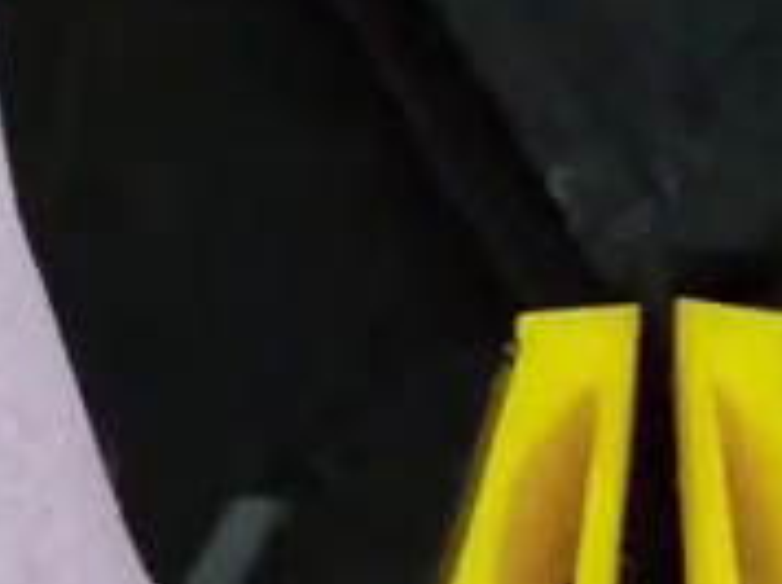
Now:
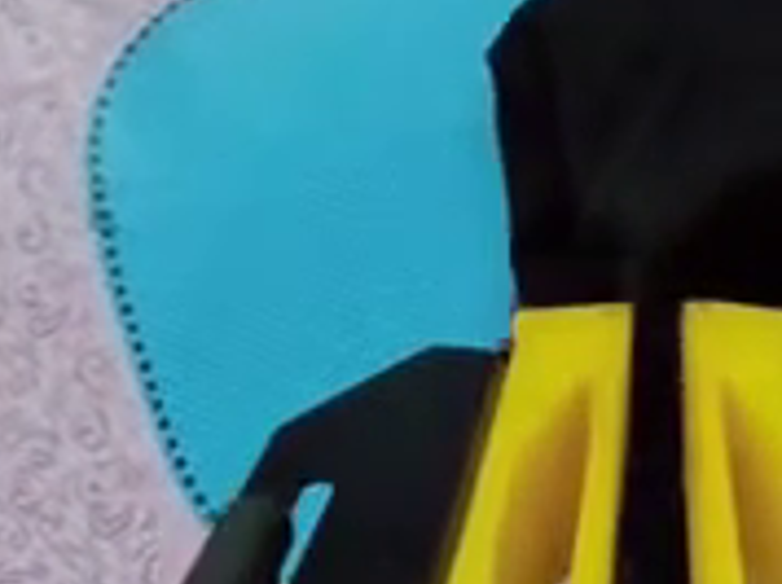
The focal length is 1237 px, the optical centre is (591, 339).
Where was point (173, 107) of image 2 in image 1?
out of view
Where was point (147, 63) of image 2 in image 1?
out of view
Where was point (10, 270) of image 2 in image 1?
out of view
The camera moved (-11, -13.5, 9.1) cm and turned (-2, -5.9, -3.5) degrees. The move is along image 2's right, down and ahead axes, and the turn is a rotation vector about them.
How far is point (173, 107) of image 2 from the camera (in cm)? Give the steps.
Same point in image 1: out of view, so can't triangulate
Estimated depth ≈ 20.3 cm
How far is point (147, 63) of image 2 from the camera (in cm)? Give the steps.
Same point in image 1: out of view, so can't triangulate
Estimated depth ≈ 20.5 cm
